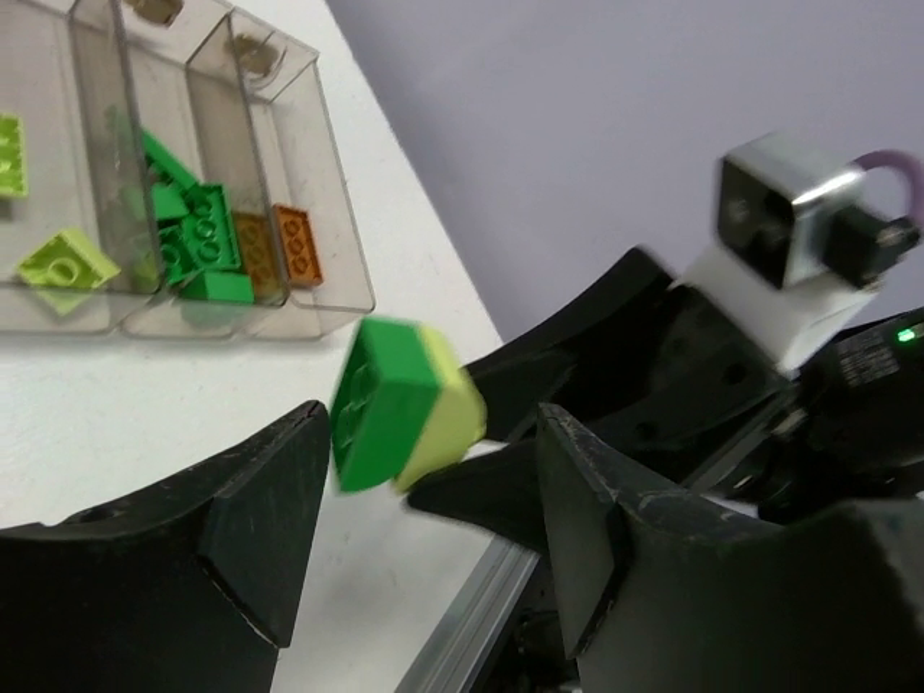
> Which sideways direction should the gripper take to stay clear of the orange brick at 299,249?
right
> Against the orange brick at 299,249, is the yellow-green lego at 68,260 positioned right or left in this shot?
left
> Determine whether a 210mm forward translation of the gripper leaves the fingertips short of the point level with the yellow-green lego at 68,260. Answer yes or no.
no
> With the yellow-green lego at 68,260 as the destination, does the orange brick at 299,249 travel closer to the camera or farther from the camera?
closer
